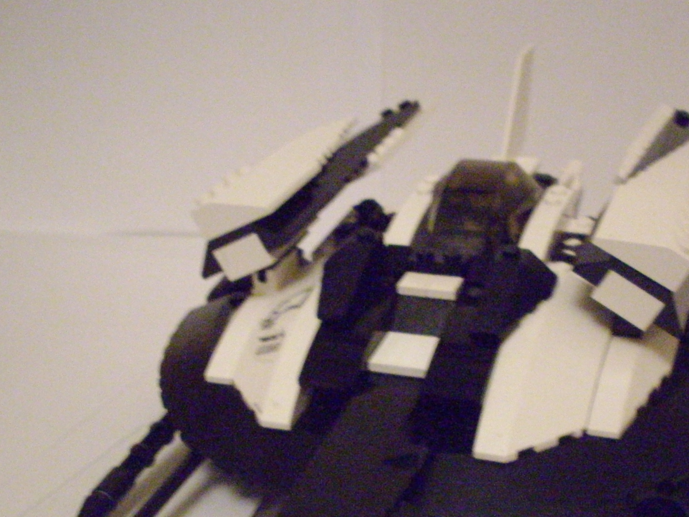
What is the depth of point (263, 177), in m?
0.344
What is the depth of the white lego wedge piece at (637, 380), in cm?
30.9
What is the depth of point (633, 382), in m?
0.304
